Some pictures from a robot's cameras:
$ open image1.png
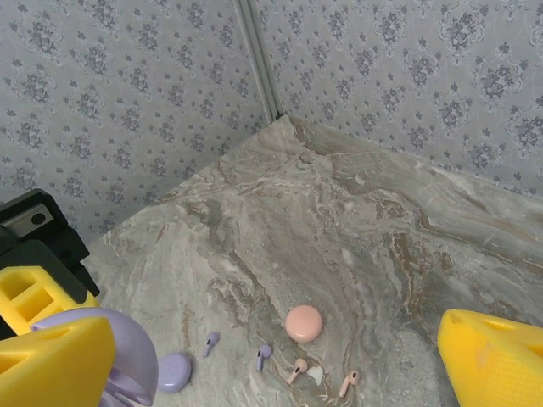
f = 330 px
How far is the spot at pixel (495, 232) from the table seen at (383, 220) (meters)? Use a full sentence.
The estimated distance from the table seen at (383, 220) to the spot at pixel (495, 232) is 0.159 m.

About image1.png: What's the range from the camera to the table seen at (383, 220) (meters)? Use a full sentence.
By my estimate, the table seen at (383, 220) is 0.546 m from the camera.

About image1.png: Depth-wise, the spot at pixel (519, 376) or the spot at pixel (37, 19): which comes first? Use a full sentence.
Of the spot at pixel (519, 376) and the spot at pixel (37, 19), the shallower in depth is the spot at pixel (519, 376).

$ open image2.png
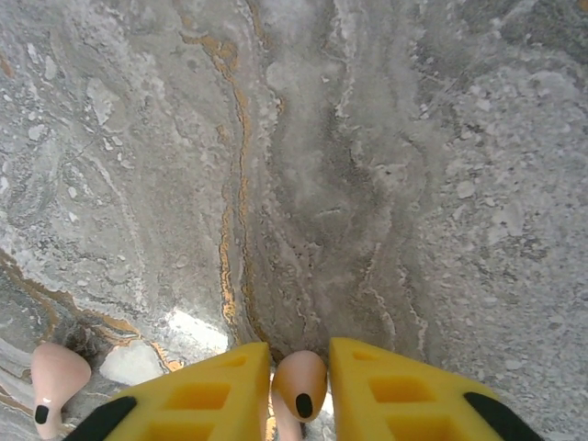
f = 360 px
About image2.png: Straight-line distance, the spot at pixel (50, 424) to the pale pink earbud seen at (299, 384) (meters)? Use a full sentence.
The direct distance between the spot at pixel (50, 424) and the pale pink earbud seen at (299, 384) works out to 0.076 m.

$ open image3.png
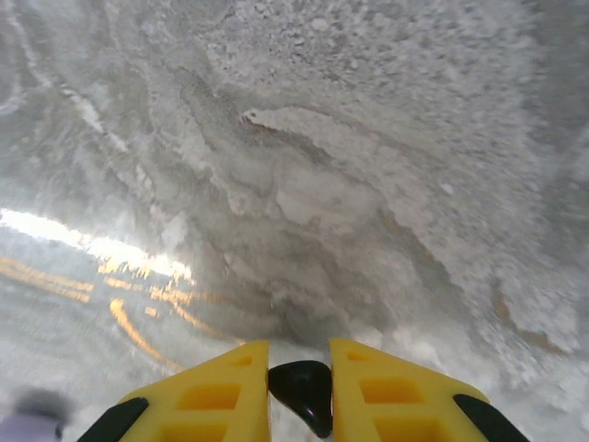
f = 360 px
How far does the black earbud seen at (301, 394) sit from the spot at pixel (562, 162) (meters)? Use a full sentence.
Between the spot at pixel (562, 162) and the black earbud seen at (301, 394), the distance is 0.086 m.

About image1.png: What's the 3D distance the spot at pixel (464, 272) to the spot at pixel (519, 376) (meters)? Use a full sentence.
The spot at pixel (519, 376) lies at a distance from the spot at pixel (464, 272) of about 0.440 m.

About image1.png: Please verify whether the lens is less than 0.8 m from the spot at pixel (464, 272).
yes

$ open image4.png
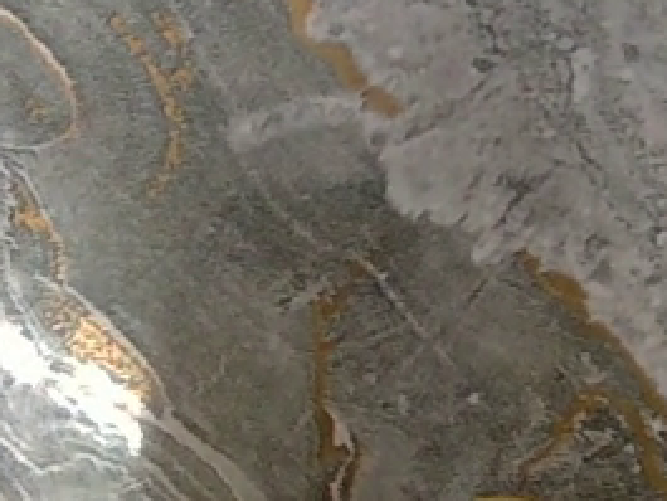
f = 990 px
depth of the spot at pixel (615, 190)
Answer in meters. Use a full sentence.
The spot at pixel (615, 190) is at a depth of 0.085 m.

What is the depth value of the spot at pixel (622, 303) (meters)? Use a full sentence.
The z-distance from the camera to the spot at pixel (622, 303) is 0.087 m.

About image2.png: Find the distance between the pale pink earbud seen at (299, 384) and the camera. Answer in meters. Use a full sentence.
Measured from the camera, the pale pink earbud seen at (299, 384) is 0.087 m away.

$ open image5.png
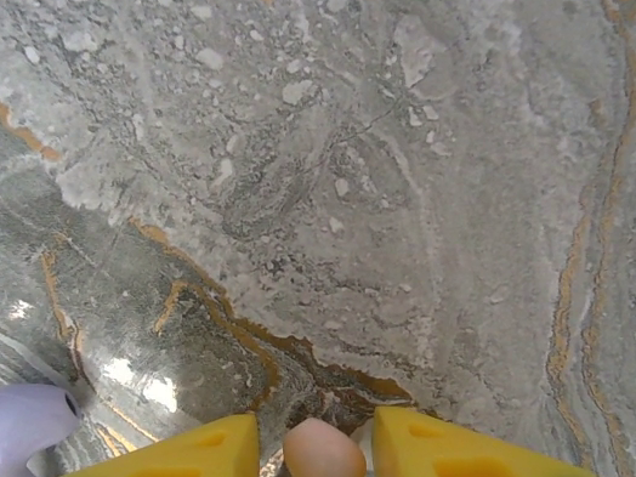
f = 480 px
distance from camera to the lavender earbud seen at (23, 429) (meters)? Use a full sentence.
In this image, the depth of the lavender earbud seen at (23, 429) is roughly 0.083 m.

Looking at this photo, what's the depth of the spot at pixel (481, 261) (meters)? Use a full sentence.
The distance from the camera to the spot at pixel (481, 261) is 0.087 m.

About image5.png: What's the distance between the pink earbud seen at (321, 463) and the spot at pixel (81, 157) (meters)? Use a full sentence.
distance from the pink earbud seen at (321, 463) to the spot at pixel (81, 157) is roughly 0.069 m

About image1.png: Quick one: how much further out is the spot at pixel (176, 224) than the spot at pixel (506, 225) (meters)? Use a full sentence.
The camera's distance to the spot at pixel (176, 224) is greater than its distance to the spot at pixel (506, 225) by 0.194 m.

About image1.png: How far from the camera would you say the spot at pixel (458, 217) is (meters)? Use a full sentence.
The depth at the spot at pixel (458, 217) is 0.514 m.

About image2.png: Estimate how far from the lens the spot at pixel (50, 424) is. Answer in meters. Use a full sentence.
The depth of the spot at pixel (50, 424) is 0.103 m.

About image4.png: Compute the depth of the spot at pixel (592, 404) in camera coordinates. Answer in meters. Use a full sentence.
The depth at the spot at pixel (592, 404) is 0.090 m.

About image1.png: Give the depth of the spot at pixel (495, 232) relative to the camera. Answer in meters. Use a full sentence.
The spot at pixel (495, 232) lies at roughly 0.478 m from the camera.

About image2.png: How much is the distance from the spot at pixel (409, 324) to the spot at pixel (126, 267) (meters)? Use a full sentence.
The distance from the spot at pixel (409, 324) to the spot at pixel (126, 267) is 0.077 m.

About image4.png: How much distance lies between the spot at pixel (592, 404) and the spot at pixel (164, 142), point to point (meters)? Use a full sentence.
The 3D distance between the spot at pixel (592, 404) and the spot at pixel (164, 142) comes to 0.046 m.

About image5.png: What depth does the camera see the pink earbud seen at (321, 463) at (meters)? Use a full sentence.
Measured from the camera, the pink earbud seen at (321, 463) is 0.081 m away.

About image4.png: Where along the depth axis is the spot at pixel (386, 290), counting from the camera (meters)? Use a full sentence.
The camera is separated from the spot at pixel (386, 290) by 0.090 m.

